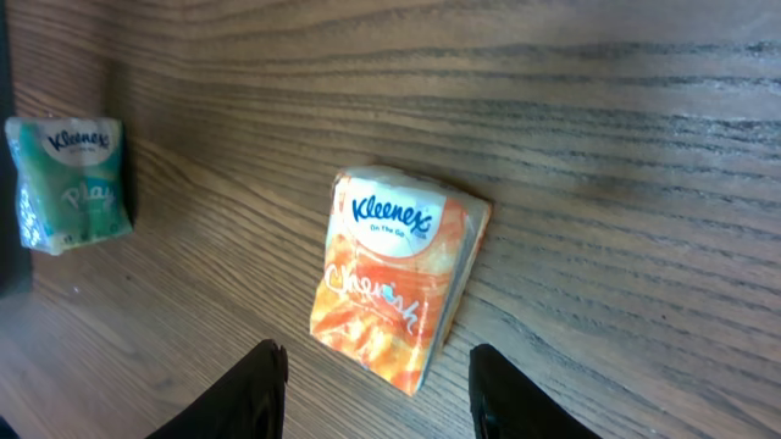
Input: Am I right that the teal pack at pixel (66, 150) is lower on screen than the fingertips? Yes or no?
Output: no
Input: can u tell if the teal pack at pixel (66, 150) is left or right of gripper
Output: left
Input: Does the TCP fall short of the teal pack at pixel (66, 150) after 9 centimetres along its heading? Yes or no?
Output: yes
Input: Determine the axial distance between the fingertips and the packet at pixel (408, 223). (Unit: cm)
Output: 4.6 centimetres
